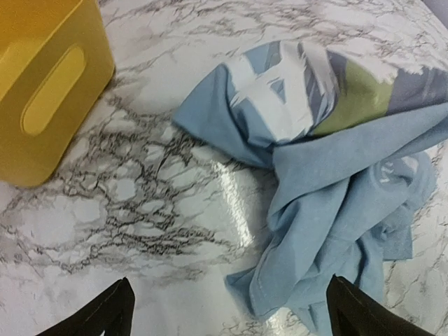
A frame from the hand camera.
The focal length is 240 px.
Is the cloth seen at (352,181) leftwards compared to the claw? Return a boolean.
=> False
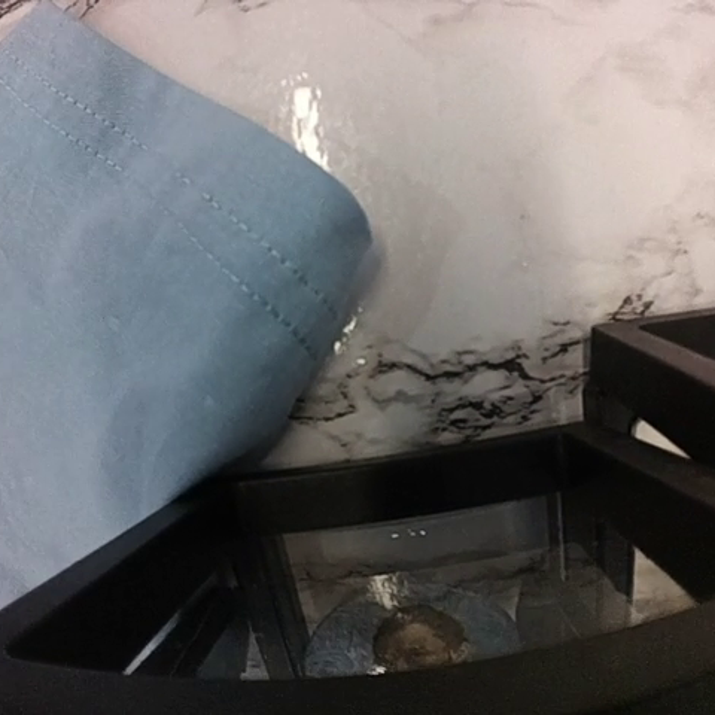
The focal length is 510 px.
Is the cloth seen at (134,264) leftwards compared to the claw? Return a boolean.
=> True
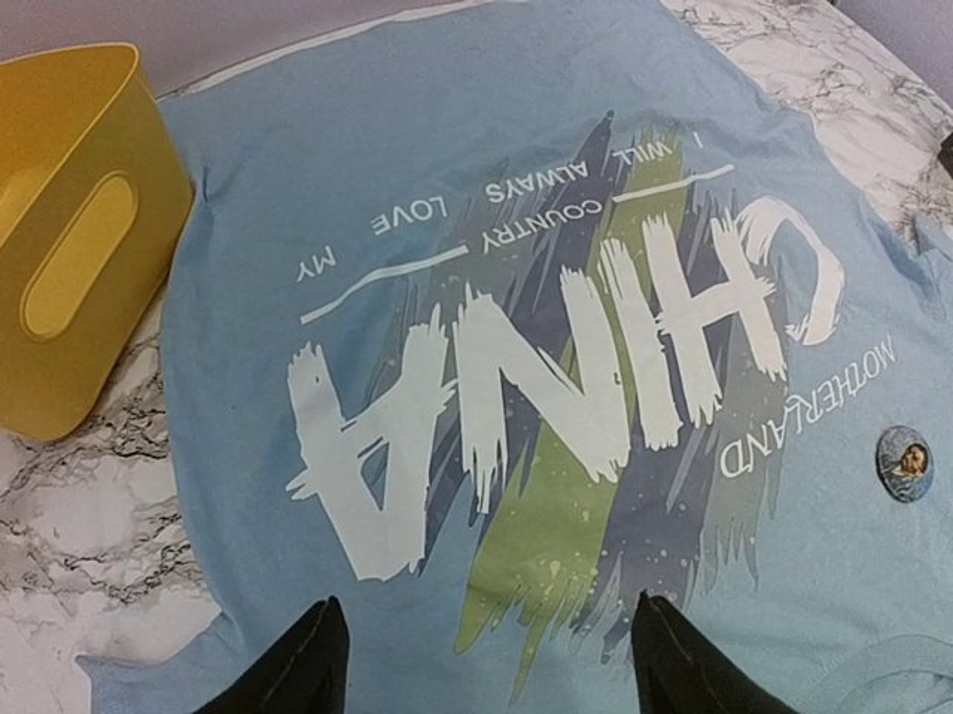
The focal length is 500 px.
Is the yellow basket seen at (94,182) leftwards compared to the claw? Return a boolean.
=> True
